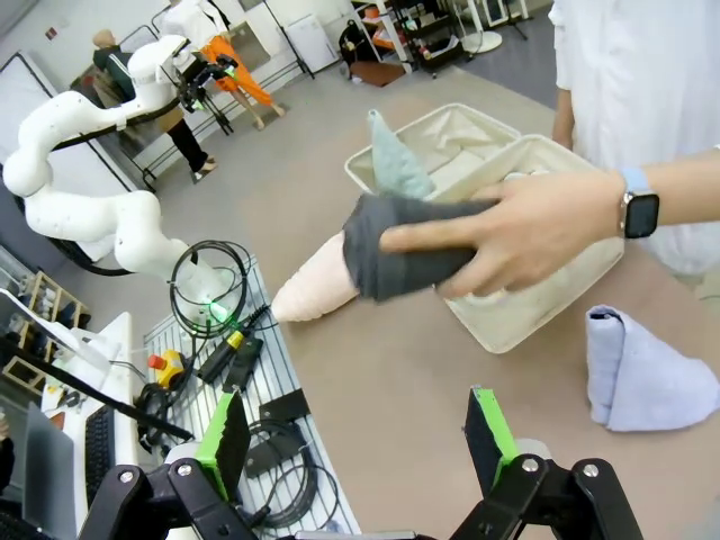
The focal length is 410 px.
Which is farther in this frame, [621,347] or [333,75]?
[333,75]

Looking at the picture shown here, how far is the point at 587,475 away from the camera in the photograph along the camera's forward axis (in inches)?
3.35

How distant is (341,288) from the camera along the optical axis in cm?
70.5

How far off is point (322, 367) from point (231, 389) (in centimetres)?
35.8

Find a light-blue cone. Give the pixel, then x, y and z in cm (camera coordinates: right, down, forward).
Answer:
[648, 378], at (31.1, 10.7, 35.2)

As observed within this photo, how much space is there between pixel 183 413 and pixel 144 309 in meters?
2.178

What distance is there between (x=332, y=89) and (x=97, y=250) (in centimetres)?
305.0

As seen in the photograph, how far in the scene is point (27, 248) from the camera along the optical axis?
3.655m

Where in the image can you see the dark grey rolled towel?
[410,260]

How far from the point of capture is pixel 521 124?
2181 millimetres

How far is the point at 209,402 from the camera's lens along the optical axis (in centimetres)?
93.9

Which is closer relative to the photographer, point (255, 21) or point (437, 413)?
point (437, 413)

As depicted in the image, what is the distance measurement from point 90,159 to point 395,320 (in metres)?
4.004

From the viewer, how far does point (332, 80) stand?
371.3 cm

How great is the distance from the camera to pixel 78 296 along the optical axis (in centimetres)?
361.0

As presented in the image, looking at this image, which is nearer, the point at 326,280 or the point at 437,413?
the point at 437,413

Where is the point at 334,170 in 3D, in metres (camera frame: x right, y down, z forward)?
(-0.064, -0.279, 1.016)

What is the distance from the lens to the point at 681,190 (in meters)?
0.273

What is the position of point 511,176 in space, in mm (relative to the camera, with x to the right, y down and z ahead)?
(256, -175, 642)
